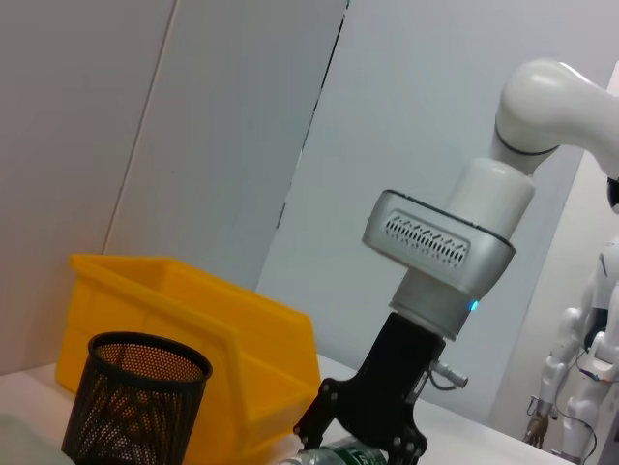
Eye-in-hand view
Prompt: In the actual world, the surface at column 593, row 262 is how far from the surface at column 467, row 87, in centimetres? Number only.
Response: 187.6

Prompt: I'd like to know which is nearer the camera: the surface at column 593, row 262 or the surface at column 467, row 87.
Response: surface at column 467, row 87

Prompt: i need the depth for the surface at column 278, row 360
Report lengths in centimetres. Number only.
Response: 58.1

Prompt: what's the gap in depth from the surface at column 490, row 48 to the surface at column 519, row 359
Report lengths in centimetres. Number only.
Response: 170.2

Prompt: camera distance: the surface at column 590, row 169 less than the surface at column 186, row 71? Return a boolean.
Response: False

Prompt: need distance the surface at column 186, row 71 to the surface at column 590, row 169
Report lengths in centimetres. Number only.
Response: 228.4

